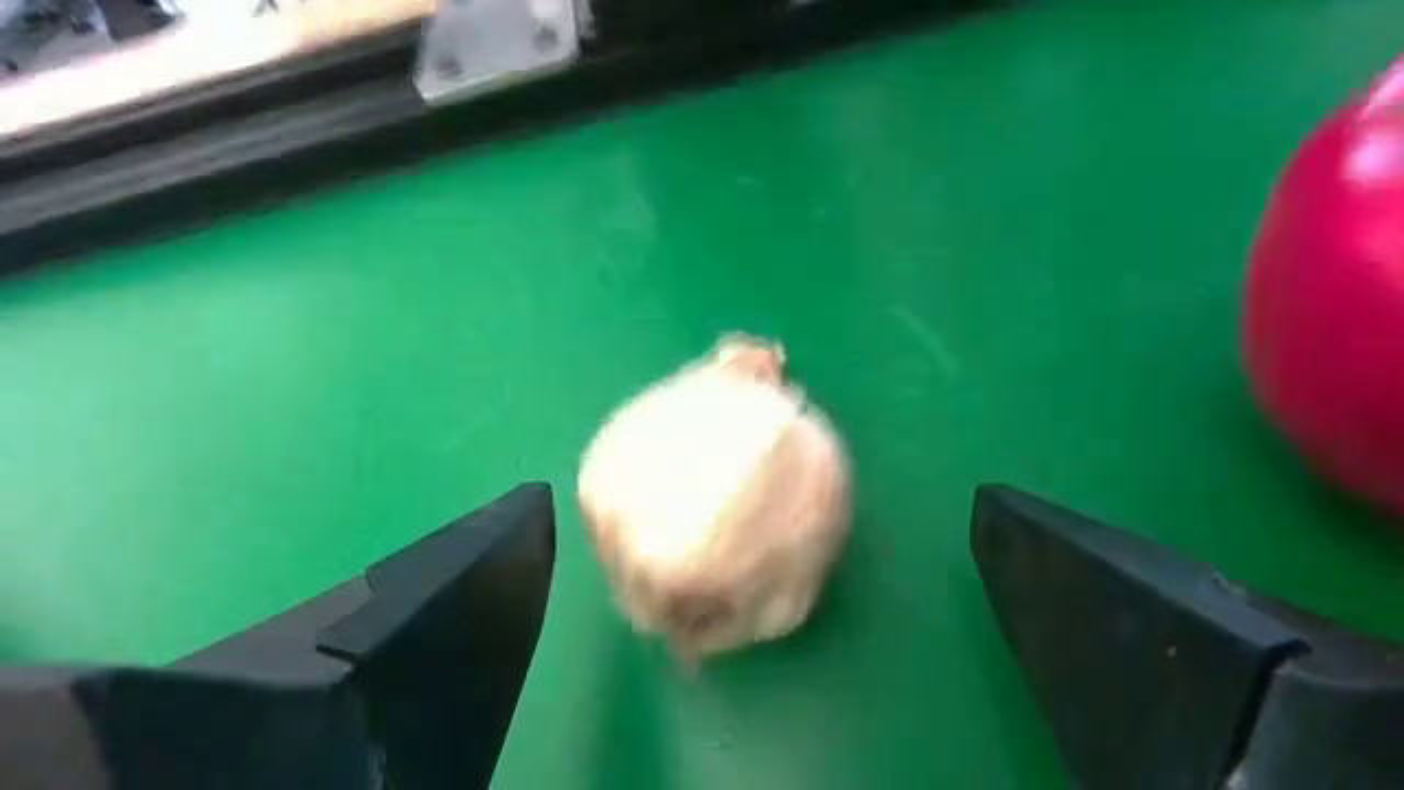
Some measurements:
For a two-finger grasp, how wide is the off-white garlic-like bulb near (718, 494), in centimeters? 4.1
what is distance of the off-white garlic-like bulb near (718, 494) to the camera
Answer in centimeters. 9.7
